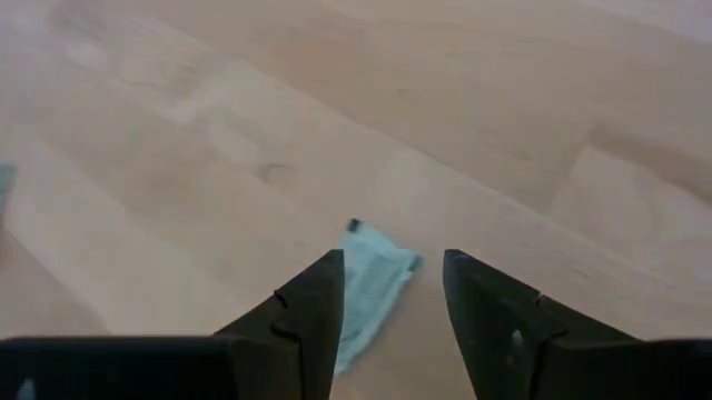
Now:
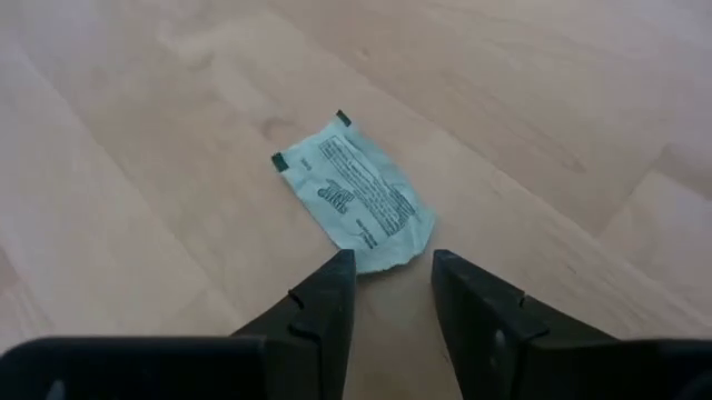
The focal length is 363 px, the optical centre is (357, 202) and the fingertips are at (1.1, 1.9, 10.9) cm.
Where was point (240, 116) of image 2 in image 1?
[239, 167]
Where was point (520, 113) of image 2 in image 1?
[467, 115]
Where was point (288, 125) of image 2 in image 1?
[281, 167]
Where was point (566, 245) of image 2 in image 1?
[520, 225]
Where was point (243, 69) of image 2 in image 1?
[231, 123]
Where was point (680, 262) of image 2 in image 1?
[613, 223]
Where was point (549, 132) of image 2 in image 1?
[494, 128]
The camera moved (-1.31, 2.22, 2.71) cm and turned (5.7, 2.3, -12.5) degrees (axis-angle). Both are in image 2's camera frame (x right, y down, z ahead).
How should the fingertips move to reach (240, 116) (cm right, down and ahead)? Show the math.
In image 1: (239, 167)
Lens distortion: small
Without the rotation = (239, 167) rotated by (-5.7, -2.3, 12.5) degrees = (230, 176)
Shift in y = 176 - 116 = 60 px
Pixels from centre = 176 - 202 = -26 px
Depth = (focal length · move down - pixels from centre · move ahead) / shift = (363 · 2.22 - (-26) · 2.71) / 60 = (805.86 - (-70.46)) / 60 = 876.32 / 60 = 14.6 cm
Right of the camera = (x - centre x) · depth / focal length = (240 - 357) · 14.6 / 363 = -4.7 cm
Down from the camera = (y - centre y) · depth / focal length = (116 - 202) · 14.6 / 363 = -3.5 cm
From the fingertips = (right, down, depth) - fingertips = (-4.7, -3.5, 14.6) - (1.1, 1.9, 10.9) = (-5.8, -5.4, 3.7) cm
Would closing now pinch that exact spot? no
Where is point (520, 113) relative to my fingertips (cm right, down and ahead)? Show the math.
In image 1: (467, 115)
Lens distortion: small
Without the rotation = (467, 115) rotated by (-5.7, -2.3, 12.5) degrees = (462, 176)
Shift in y = 176 - 113 = 63 px
Pixels from centre = 176 - 202 = -26 px
Depth = (focal length · move down - pixels from centre · move ahead) / shift = (363 · 2.22 - (-26) · 2.71) / 63 = (805.86 - (-70.46)) / 63 = 876.32 / 63 = 13.9 cm
Right of the camera = (x - centre x) · depth / focal length = (520 - 357) · 13.9 / 363 = 6.2 cm
Down from the camera = (y - centre y) · depth / focal length = (113 - 202) · 13.9 / 363 = -3.4 cm
From the fingertips = (right, down, depth) - fingertips = (6.2, -3.4, 13.9) - (1.1, 1.9, 10.9) = (5.1, -5.3, 3.0) cm
Would closing now pinch that exact spot? no
